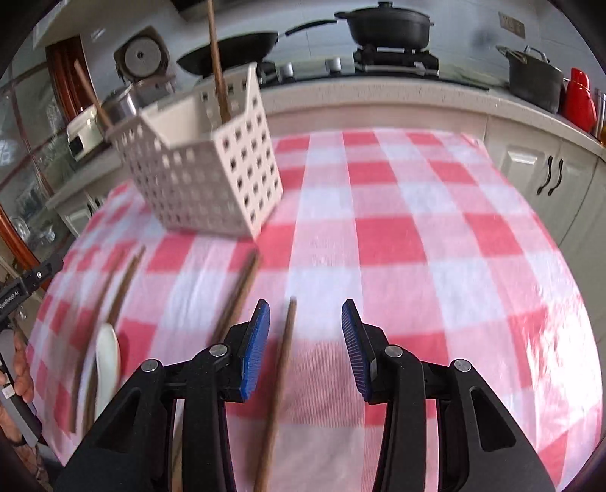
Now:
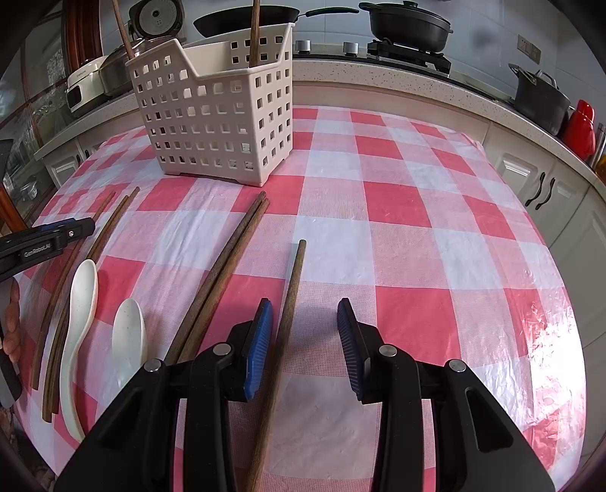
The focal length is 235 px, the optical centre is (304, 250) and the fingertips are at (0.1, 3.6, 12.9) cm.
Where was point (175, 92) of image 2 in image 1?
[155, 161]
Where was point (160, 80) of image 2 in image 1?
[140, 151]
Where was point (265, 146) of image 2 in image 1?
[250, 201]
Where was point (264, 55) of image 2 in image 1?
[234, 105]
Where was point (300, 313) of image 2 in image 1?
[293, 369]
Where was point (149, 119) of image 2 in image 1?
[140, 183]
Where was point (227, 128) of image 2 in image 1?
[209, 193]
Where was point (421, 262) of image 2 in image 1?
[414, 304]
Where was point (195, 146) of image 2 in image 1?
[186, 208]
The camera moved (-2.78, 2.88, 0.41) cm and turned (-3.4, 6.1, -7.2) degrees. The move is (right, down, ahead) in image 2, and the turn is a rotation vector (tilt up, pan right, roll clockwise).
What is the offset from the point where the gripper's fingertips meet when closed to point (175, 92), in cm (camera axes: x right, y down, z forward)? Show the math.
Same point in image 1: (155, 161)
Lens distortion: too large to triangulate
Estimated depth ≈ 14.4 cm
Right of the camera ≈ -11.1 cm
Down from the camera ≈ -13.6 cm
Offset = (right, down, depth) - fingertips = (-11.1, -13.6, 14.4) - (0.1, 3.6, 12.9) = (-11.2, -17.2, 1.5) cm
Would the fingertips close on that exact spot? no
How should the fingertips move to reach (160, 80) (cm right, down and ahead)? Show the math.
Same point in image 1: (140, 151)
Lens distortion: too large to triangulate
Estimated depth ≈ 13.5 cm
Right of the camera ≈ -12.6 cm
Down from the camera ≈ -14.9 cm
Offset = (right, down, depth) - fingertips = (-12.6, -14.9, 13.5) - (0.1, 3.6, 12.9) = (-12.7, -18.5, 0.6) cm
Would the fingertips close on that exact spot? no
